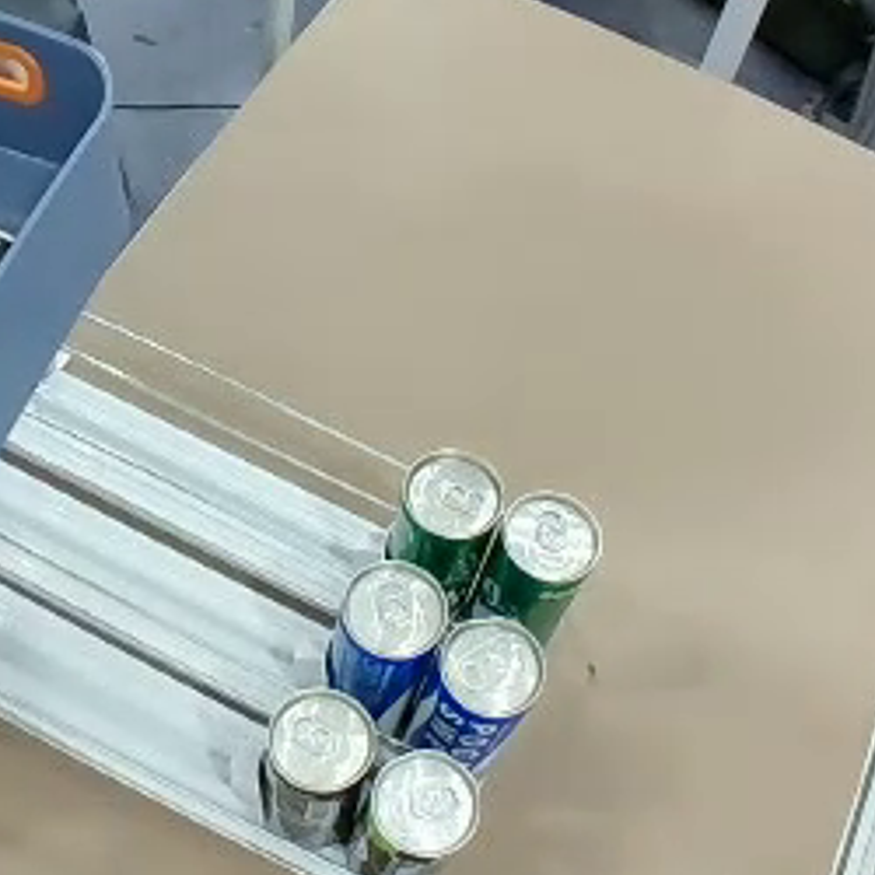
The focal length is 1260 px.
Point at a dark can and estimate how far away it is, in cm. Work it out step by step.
Position in the image: (453, 495)
Edges: (399, 512), (489, 539)
Apparent span = √((489 − 399)² + (539 − 512)²) = 94 px
Physical span ≈ 4.7 cm
Depth = focal length × physical span ÷ apparent span = 1260 × 4.7 ÷ 94 = 63.0 cm
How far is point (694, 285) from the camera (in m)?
0.907
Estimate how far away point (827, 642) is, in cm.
78.4
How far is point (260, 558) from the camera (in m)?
0.756
